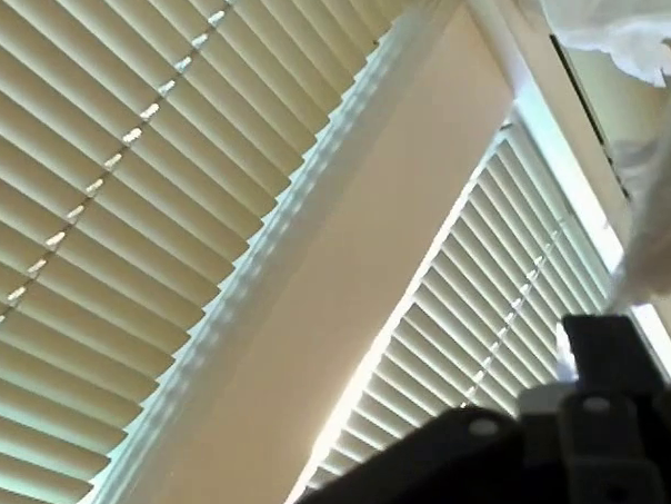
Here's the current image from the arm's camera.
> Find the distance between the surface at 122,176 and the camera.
It's roughly 54.2 cm from the lens.
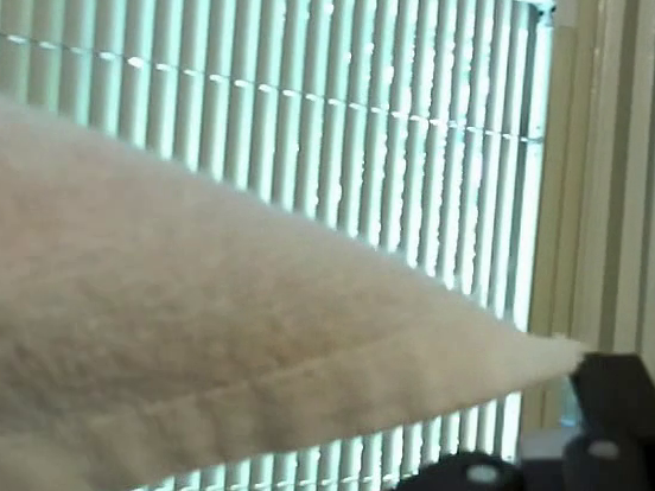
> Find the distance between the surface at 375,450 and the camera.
It's roughly 74.8 cm from the lens.
